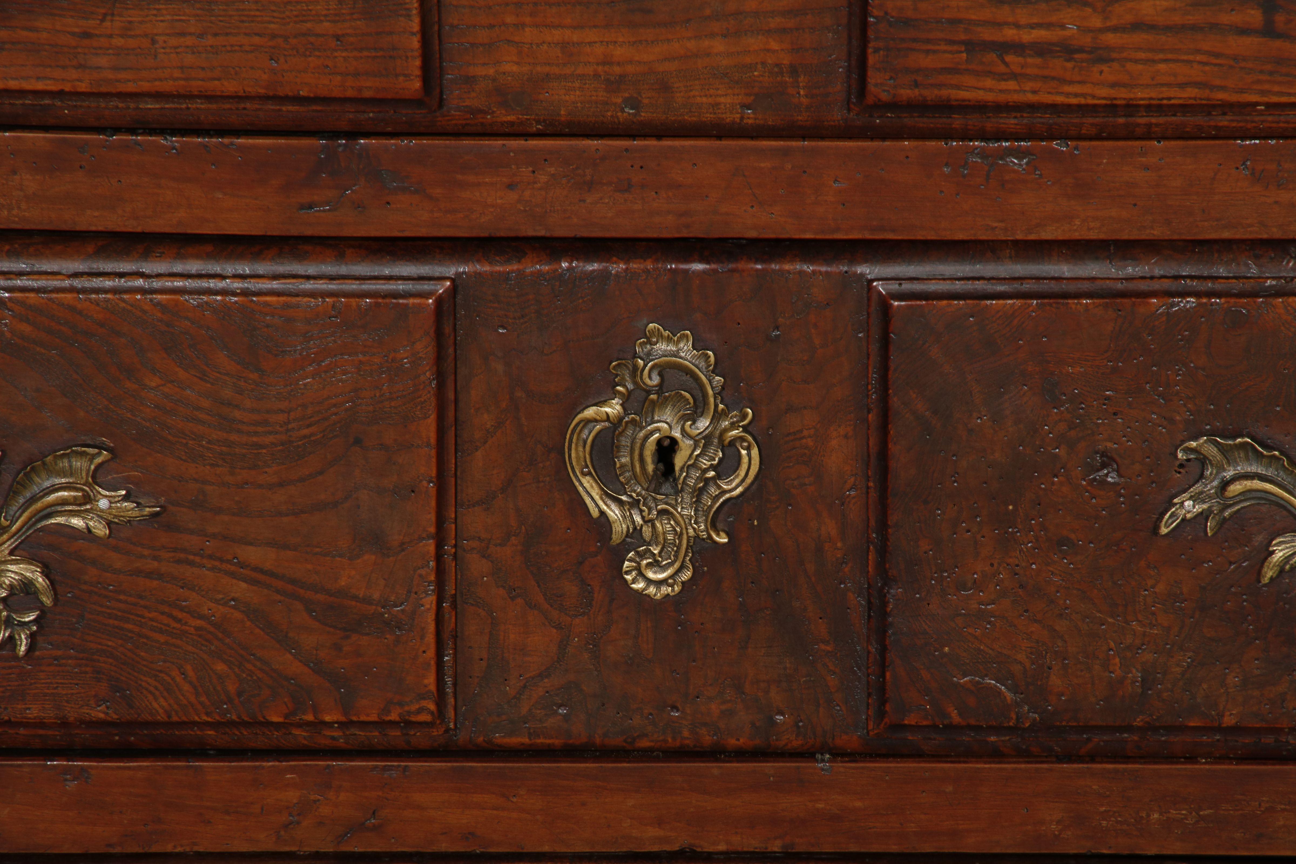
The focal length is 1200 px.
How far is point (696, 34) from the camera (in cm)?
46.7
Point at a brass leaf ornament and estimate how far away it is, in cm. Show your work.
Location: (662, 459)
Endpoints: (657, 598), (668, 332)
Apparent span = √((668 - 657)² + (598 - 332)²) = 266 px
True span ≈ 10.7 cm
Depth = focal length · true span / apparent span = 1200 · 10.7 / 266 = 48.3 cm
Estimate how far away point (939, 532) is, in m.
0.48
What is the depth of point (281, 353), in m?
0.47
